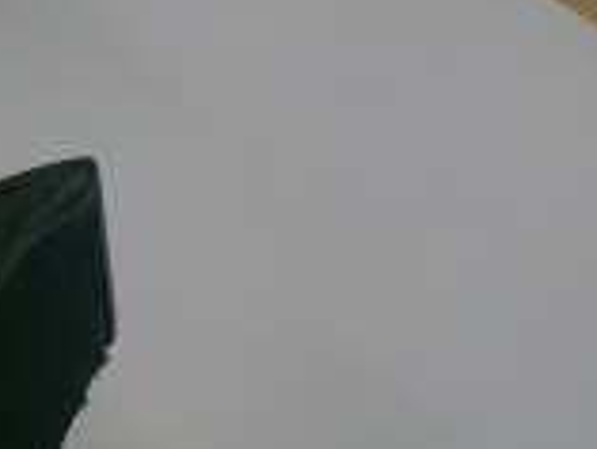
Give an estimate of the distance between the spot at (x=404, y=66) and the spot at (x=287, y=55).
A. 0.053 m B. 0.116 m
A. 0.053 m
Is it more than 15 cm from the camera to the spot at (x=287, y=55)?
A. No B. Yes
B. Yes
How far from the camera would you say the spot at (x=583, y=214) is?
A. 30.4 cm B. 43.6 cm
A. 30.4 cm
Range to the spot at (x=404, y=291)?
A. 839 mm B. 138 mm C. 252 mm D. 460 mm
C. 252 mm
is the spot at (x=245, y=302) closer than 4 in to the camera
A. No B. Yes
A. No
